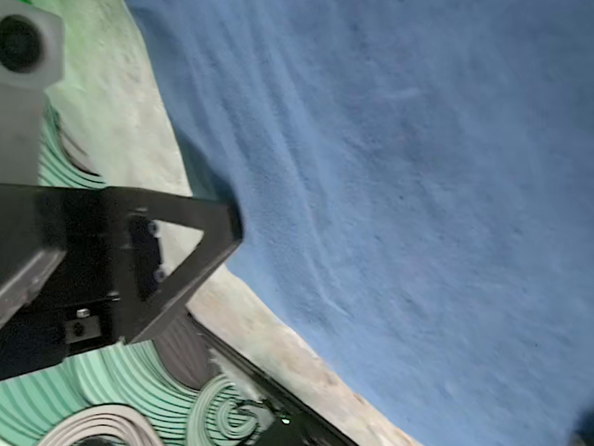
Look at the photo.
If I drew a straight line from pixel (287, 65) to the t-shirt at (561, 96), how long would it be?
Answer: 5.7 cm
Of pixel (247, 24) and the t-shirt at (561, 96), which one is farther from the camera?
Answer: That's pixel (247, 24).
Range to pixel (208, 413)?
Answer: The camera is 83.9 cm from pixel (208, 413).
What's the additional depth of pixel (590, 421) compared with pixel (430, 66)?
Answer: About 2.4 cm further away.
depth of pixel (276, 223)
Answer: Approximately 16.4 cm.
